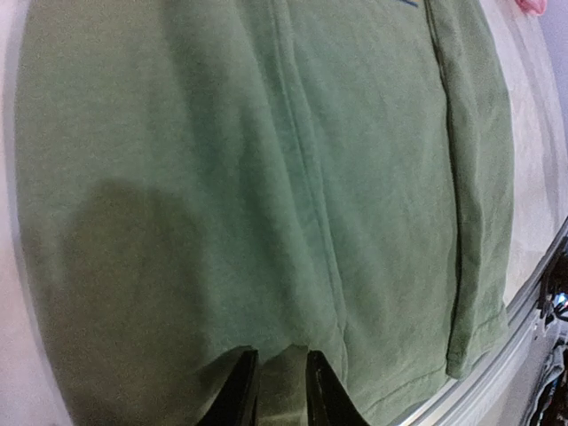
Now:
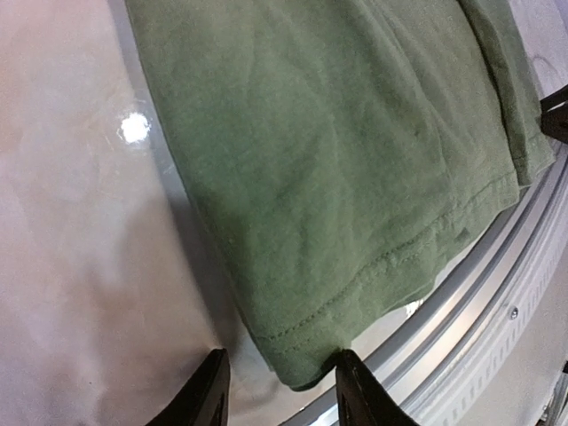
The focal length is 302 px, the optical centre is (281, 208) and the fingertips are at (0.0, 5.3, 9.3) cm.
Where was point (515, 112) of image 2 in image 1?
[469, 310]
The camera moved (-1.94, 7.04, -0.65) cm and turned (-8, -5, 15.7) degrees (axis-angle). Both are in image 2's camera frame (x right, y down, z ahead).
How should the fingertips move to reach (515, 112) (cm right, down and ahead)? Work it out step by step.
Match in image 1: (469, 310)
Lens distortion: too large to triangulate
Estimated depth ≈ 15.3 cm
Right of the camera ≈ 15.6 cm
Down from the camera ≈ -6.4 cm
Offset = (right, down, depth) − fingertips = (15.6, -6.4, 15.3) − (0.0, 5.3, 9.3) = (15.6, -11.7, 6.0) cm
Between the fingers? no
